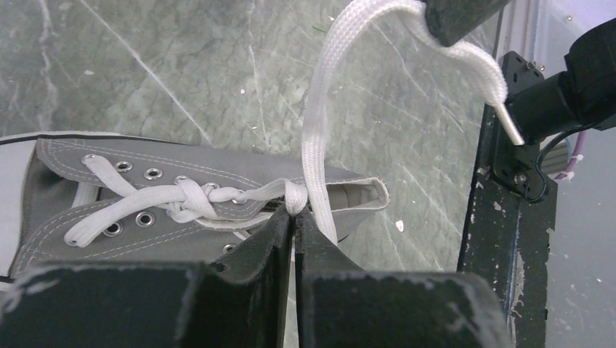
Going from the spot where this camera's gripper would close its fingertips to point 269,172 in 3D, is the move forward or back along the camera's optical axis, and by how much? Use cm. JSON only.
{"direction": "forward", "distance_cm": 5.0}

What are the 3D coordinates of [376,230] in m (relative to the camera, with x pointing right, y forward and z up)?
(0.061, 0.274, -0.047)

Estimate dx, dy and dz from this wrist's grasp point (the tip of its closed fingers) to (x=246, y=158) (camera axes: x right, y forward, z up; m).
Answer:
(-0.032, 0.048, 0.029)

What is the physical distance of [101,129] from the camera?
21.2cm

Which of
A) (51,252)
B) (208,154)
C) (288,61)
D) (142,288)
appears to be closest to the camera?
(142,288)

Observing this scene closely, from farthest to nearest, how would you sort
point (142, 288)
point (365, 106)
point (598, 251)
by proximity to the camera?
point (598, 251), point (365, 106), point (142, 288)

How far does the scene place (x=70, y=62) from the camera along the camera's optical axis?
215 mm

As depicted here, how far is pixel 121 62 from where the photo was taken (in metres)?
0.228

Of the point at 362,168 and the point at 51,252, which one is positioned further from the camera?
the point at 362,168

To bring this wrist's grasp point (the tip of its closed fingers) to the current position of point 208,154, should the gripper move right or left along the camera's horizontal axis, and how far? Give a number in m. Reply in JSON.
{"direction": "left", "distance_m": 0.055}

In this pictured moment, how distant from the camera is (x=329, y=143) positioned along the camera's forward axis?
27.8 cm

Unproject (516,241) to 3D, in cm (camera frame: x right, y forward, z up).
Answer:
(22.3, 33.1, -7.0)

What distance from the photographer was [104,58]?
225mm

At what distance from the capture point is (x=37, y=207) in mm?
152

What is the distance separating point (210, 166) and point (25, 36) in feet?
0.531

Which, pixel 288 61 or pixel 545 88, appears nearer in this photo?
pixel 288 61

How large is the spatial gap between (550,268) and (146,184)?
408mm

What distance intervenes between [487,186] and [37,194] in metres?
0.381

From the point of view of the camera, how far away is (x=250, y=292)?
0.051 meters

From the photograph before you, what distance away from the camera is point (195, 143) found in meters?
0.234

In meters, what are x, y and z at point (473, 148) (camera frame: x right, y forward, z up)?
(0.185, 0.348, 0.030)

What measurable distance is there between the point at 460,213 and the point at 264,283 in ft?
0.982

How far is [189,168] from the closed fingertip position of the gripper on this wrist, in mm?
71

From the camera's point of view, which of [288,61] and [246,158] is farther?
[288,61]

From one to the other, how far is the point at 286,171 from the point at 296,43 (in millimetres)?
151

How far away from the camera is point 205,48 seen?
0.843 ft

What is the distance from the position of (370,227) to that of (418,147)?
0.342 feet
